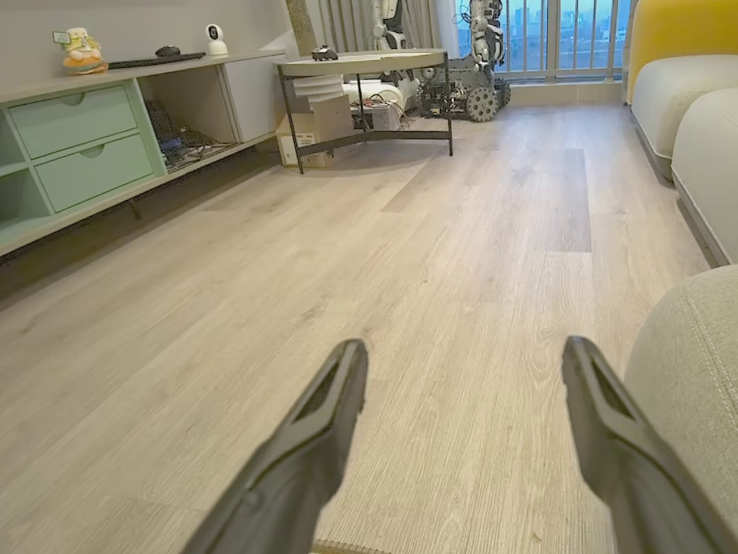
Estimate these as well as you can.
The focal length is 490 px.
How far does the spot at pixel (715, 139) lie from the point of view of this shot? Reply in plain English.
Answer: It's about 110 centimeters away.
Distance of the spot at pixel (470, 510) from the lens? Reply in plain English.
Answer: Looks like 67 centimeters.
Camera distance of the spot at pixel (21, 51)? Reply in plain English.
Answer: 186 centimeters or so.
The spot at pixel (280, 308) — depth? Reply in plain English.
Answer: Estimated at 128 centimeters.
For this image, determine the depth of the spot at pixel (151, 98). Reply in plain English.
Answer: About 238 centimeters from the camera.
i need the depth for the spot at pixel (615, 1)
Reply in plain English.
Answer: The spot at pixel (615, 1) sits about 329 centimeters away.
